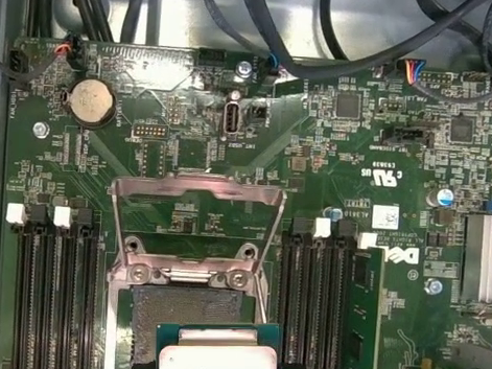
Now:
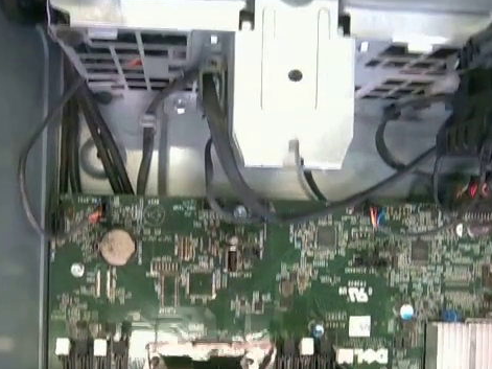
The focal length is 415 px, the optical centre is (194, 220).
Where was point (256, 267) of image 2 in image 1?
[261, 137]
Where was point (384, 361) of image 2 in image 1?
[415, 261]
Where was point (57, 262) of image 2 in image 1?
[17, 120]
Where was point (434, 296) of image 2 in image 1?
[477, 185]
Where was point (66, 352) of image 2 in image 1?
[20, 221]
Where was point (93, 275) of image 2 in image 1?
[60, 138]
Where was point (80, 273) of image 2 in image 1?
[45, 134]
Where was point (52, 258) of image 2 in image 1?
[12, 114]
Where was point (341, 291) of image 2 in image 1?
[364, 172]
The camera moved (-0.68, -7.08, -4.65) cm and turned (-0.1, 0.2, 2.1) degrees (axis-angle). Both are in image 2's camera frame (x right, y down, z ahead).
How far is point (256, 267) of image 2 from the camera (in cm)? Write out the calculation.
Same point in image 1: (261, 137)
Lens distortion: small
Without the rotation = (261, 137) rotated by (0.1, -0.2, -2.1) degrees = (256, 134)
Shift in y = 134 - 267 = -133 px
Pixels from centre = 134 - 220 = -86 px
Depth = (focal length · move down - pixels from centre · move ahead) / shift = (415 · (-7.08) - (-86) · (-4.65)) / (-133) = (-2938.2 - 399.9) / (-133) = -3338.1 / (-133) = 25.1 cm
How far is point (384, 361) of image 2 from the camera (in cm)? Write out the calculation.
Same point in image 1: (415, 261)
Lens distortion: small
Without the rotation = (415, 261) rotated by (0.1, -0.2, -2.1) degrees = (414, 252)
Shift in y = 252 - 361 = -109 px
Pixels from centre = 252 - 220 = 32 px
Depth = (focal length · move down - pixels from centre · move ahead) / shift = (415 · (-7.08) - 32 · (-4.65)) / (-109) = (-2938.2 - (-148.8)) / (-109) = -2789.4 / (-109) = 25.6 cm
